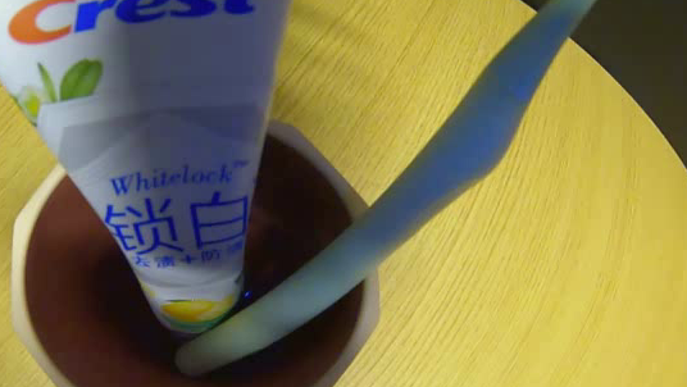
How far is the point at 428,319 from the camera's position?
0.662ft

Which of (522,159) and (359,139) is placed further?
(522,159)

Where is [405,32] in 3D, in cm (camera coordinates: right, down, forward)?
(4.9, -11.9, 25.9)

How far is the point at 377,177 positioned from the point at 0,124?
0.679 feet

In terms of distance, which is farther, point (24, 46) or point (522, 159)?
point (522, 159)

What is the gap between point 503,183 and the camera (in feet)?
0.795

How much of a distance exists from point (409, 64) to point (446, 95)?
0.031 meters

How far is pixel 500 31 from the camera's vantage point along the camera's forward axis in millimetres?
295

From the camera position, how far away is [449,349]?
201 millimetres

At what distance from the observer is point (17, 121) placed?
163 millimetres

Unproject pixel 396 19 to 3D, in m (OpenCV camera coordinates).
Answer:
(0.045, -0.131, 0.261)

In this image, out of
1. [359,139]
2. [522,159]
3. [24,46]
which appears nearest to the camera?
[24,46]

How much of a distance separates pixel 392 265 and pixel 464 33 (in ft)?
0.649

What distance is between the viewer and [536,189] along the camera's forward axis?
25.2cm

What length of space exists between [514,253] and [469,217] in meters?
0.041

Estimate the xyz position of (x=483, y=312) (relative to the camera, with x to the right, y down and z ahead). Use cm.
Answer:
(8.3, 7.2, 21.4)

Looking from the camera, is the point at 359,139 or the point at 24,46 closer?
the point at 24,46

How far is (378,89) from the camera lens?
23.5cm

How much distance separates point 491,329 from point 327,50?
204 millimetres

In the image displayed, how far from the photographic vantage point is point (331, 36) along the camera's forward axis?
9.39 inches

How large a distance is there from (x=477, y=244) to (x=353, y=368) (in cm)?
10.0

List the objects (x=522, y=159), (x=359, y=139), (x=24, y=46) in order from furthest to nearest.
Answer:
1. (x=522, y=159)
2. (x=359, y=139)
3. (x=24, y=46)

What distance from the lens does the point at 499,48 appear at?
28.7cm
